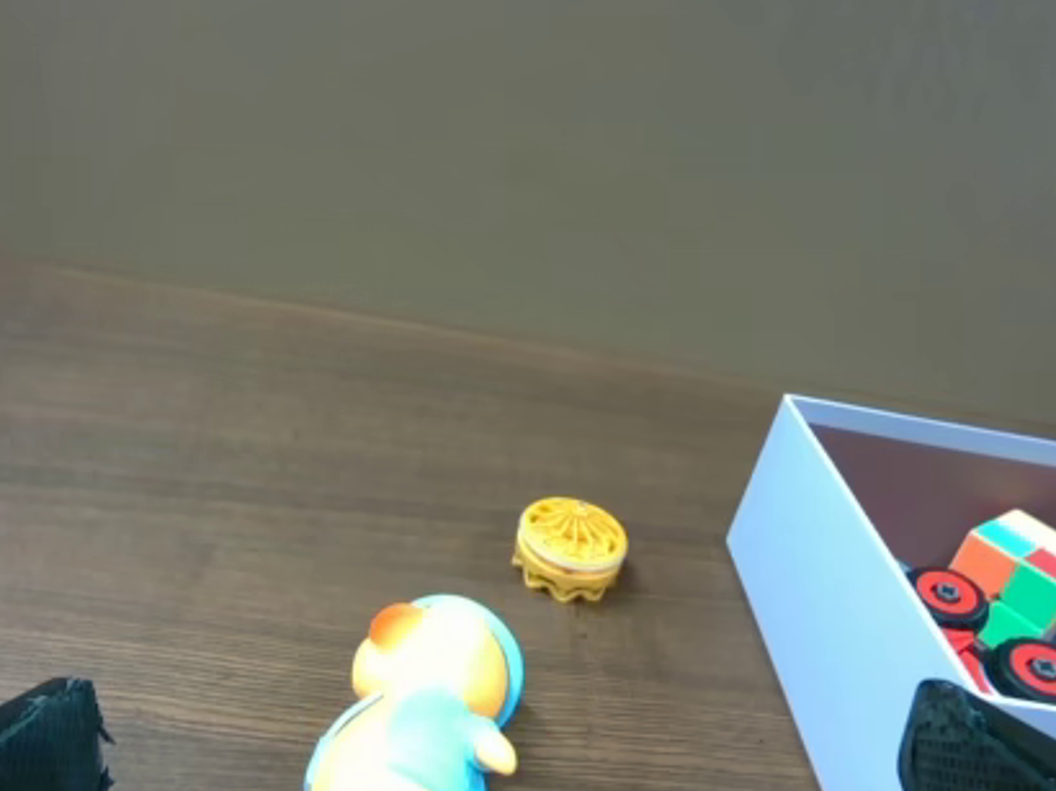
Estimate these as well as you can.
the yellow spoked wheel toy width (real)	4.7cm
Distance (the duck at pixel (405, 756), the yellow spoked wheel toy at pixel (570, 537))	16.6cm
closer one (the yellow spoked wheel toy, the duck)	the duck
